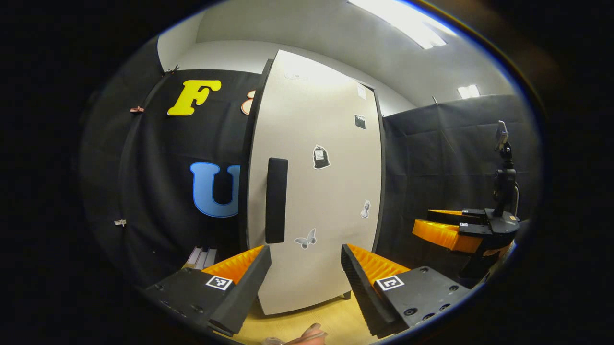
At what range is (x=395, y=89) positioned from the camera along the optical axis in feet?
6.129

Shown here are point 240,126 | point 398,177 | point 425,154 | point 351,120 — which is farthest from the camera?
point 398,177

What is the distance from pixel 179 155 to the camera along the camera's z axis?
0.570 meters

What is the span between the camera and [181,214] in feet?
1.833

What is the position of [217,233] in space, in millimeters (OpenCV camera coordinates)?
(-443, 332, 631)

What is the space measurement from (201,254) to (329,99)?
71.9 cm

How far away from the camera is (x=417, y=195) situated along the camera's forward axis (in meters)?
0.946

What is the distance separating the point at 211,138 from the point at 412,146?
1.429 meters

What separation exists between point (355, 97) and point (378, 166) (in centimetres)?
25.5

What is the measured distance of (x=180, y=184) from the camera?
1.865 ft

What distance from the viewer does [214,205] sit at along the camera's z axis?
0.641 meters

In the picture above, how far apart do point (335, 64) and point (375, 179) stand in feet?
6.340

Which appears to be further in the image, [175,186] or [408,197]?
[408,197]

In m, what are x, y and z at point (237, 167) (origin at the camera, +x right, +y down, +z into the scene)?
(-0.339, -0.041, 0.713)

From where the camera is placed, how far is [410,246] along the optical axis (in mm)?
852

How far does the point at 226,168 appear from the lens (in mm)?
686

